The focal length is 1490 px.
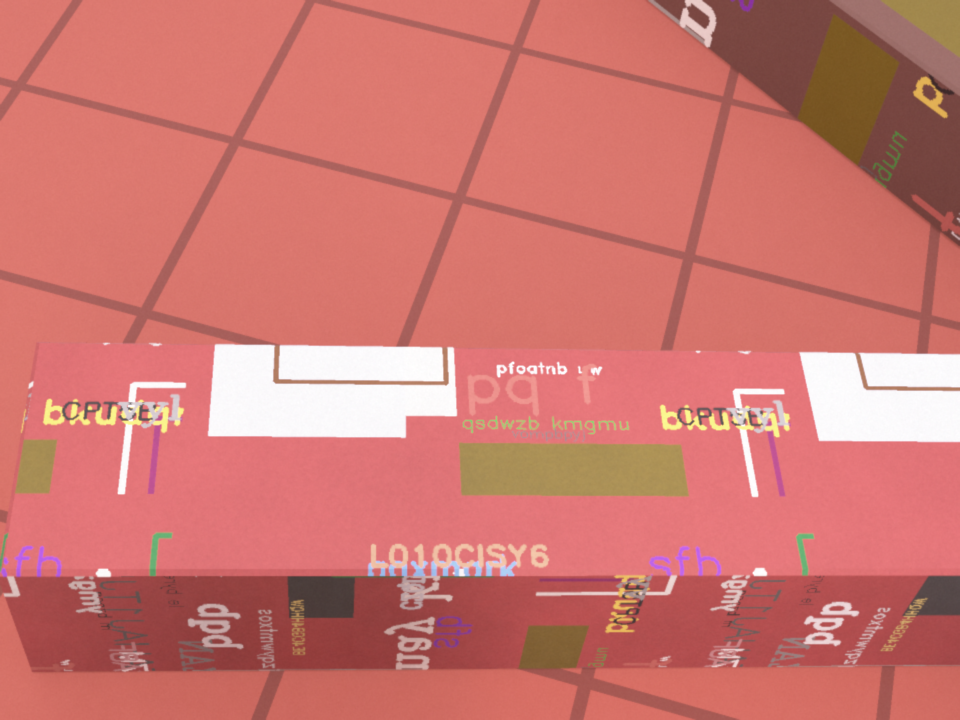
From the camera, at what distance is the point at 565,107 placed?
1.153 ft

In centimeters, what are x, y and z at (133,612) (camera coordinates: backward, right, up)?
(-23.9, -5.6, -4.1)

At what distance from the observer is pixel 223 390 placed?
0.25 meters

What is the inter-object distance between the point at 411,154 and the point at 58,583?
14.4 centimetres

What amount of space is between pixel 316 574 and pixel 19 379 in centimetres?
9.3

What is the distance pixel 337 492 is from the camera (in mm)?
241

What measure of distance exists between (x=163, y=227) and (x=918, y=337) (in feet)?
0.54

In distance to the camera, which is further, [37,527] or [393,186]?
[393,186]

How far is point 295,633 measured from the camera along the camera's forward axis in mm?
248

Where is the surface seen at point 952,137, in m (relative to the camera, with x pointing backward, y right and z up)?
(-0.320, 0.102, 0.048)

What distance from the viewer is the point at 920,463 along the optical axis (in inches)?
10.01

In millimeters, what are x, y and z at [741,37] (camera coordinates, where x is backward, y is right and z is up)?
(-356, 63, 77)

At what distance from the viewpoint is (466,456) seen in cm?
24.7

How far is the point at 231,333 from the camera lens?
30.3 cm

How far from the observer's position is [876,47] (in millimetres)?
324

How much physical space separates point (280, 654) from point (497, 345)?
8.4cm

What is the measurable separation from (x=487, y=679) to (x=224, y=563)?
57 millimetres

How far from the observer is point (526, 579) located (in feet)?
0.78

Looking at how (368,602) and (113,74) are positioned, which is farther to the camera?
(113,74)
